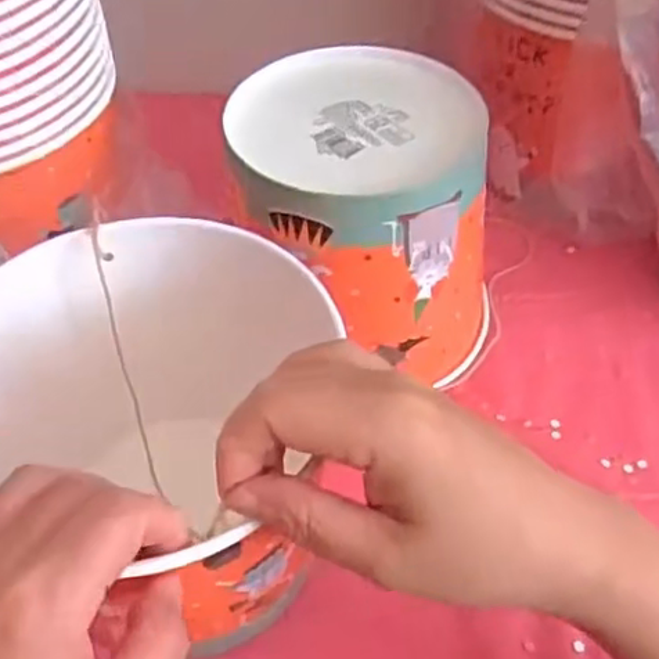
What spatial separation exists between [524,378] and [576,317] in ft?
0.201

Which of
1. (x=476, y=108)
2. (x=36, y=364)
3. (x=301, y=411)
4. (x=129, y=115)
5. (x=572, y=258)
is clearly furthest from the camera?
(x=572, y=258)

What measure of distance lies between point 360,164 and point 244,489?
0.195m

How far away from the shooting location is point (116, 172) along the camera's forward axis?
0.447 m

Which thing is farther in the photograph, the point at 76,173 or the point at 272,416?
the point at 76,173

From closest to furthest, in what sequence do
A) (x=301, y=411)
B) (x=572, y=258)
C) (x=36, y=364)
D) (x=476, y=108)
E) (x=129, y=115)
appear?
(x=301, y=411)
(x=36, y=364)
(x=476, y=108)
(x=129, y=115)
(x=572, y=258)

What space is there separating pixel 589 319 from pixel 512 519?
0.284 metres

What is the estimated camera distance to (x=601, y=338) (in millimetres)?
482

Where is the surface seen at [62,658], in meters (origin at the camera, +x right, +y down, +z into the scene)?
(-0.071, 0.088, 0.212)

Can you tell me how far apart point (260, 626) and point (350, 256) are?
17.8cm

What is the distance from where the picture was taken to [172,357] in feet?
1.279

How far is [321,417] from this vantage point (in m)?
0.234

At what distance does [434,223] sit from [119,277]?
0.485 ft

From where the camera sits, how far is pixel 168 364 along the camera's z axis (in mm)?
391

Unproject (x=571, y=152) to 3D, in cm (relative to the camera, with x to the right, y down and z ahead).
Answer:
(14.3, -10.5, 48.7)

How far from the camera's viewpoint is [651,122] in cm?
39.9

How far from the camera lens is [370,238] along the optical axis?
380mm

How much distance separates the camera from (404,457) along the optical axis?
232mm

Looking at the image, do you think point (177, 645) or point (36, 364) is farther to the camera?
point (36, 364)

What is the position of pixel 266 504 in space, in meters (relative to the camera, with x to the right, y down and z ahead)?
(-0.019, 0.054, 0.248)

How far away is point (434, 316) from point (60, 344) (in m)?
0.188

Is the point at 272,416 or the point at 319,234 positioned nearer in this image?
the point at 272,416

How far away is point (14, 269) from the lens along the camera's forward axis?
1.107 feet
